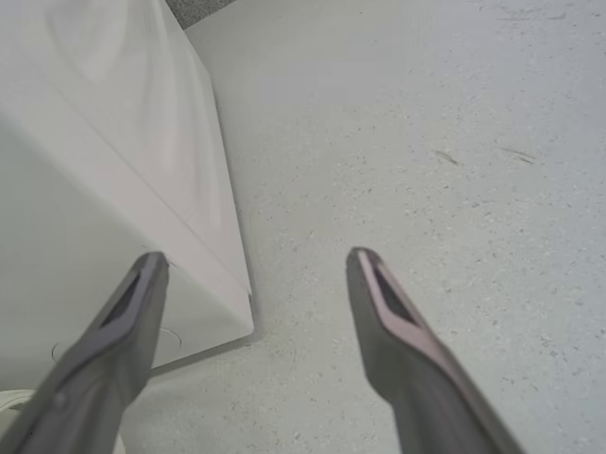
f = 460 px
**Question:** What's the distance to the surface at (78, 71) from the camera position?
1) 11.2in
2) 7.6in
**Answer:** 1) 11.2in

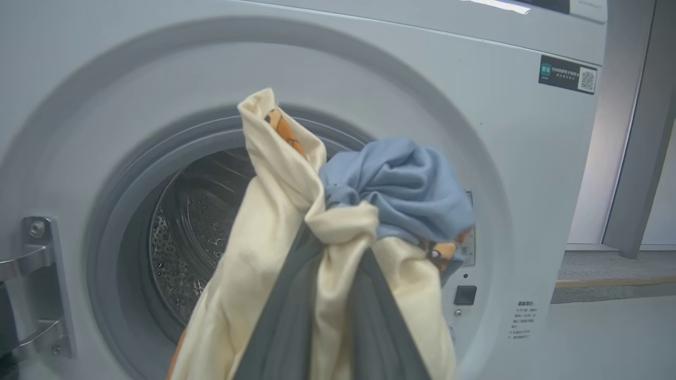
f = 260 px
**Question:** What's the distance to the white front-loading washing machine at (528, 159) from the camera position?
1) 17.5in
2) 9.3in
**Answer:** 2) 9.3in

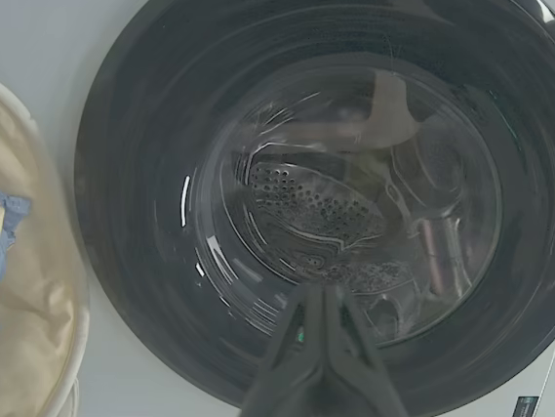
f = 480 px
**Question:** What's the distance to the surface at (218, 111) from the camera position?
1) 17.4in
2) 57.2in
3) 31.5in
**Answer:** 1) 17.4in

